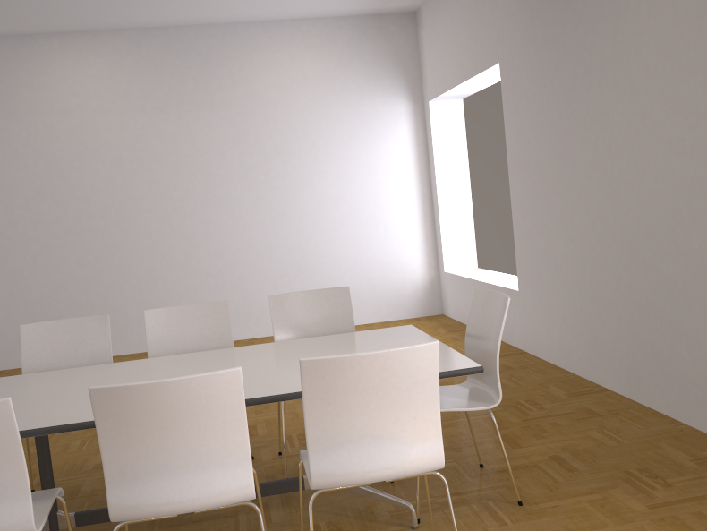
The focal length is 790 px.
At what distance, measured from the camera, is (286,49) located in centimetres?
884

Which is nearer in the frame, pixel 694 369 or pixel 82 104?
pixel 694 369

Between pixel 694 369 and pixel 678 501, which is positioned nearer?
pixel 678 501

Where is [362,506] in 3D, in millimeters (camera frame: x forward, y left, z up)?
(3716, -44, -1125)

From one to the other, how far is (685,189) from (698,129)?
1.11 ft

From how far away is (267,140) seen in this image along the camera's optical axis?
8870 mm

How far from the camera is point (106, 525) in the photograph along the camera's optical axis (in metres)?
3.83

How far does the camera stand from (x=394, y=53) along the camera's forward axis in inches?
356

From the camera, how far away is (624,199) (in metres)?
4.81

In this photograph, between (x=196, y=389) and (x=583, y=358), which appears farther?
(x=583, y=358)

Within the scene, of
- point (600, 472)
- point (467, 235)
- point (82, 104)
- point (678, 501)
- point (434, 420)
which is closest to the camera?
point (434, 420)

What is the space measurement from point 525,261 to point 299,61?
383cm

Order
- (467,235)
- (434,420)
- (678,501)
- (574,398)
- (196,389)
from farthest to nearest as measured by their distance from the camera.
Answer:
(467,235) > (574,398) > (678,501) > (434,420) > (196,389)

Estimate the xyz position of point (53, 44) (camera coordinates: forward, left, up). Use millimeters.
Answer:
(8447, 3172, 2337)

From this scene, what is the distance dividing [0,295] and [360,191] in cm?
404

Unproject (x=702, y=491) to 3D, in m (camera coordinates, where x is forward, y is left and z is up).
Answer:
(3.47, -1.54, -0.99)

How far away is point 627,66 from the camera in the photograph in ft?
15.1

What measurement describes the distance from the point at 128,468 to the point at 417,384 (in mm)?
982

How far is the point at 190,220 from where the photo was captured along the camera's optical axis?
8.79 m

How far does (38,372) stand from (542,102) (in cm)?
390

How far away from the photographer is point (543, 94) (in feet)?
19.0

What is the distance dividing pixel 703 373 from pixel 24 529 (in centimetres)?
334

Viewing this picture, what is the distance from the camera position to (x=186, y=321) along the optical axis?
14.9 feet
